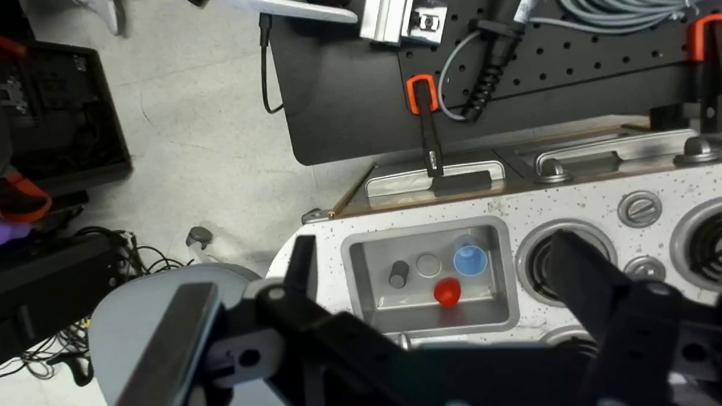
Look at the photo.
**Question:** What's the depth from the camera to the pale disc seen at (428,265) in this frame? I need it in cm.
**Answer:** Roughly 74.0cm.

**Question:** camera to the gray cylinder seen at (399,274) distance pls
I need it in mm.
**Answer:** Maybe 703mm.

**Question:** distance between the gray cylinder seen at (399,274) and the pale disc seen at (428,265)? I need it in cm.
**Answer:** That's roughly 6.6cm.

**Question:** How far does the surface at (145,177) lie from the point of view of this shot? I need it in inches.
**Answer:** Around 54.2in.

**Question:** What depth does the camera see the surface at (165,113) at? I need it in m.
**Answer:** It's 1.304m away.

